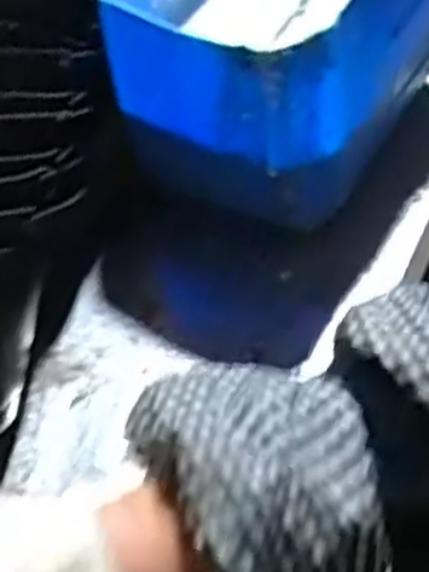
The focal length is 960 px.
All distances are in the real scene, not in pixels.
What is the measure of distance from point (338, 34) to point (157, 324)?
0.176 meters

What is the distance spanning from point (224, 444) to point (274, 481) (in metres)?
0.019

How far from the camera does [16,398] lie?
0.460 m

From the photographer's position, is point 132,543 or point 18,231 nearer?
point 132,543

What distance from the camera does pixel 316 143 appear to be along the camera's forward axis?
18.27 inches

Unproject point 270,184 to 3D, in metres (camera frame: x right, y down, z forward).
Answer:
(0.028, -0.051, 0.493)

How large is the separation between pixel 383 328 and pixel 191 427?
9.0cm

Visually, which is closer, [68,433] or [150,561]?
[150,561]

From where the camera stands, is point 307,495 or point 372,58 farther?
point 372,58

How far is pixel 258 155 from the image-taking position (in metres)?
0.477

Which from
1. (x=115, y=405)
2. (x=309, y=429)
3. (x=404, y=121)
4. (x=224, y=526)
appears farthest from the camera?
(x=404, y=121)

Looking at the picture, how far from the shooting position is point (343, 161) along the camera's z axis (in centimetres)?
48.9

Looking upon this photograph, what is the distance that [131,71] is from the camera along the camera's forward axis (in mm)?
478

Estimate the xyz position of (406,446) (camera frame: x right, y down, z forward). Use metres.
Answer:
(0.063, 0.053, 0.315)

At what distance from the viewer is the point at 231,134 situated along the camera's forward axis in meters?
0.471

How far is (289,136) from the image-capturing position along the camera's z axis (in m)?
0.461

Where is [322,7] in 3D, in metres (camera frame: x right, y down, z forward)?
(0.061, -0.159, 0.558)

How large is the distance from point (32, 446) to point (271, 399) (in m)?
0.186

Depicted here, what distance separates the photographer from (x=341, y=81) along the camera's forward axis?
0.463 meters

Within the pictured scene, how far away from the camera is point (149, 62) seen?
1.518ft

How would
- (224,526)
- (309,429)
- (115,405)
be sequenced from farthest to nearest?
(115,405), (309,429), (224,526)

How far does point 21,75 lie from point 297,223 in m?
0.161

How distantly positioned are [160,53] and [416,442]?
23.0 centimetres
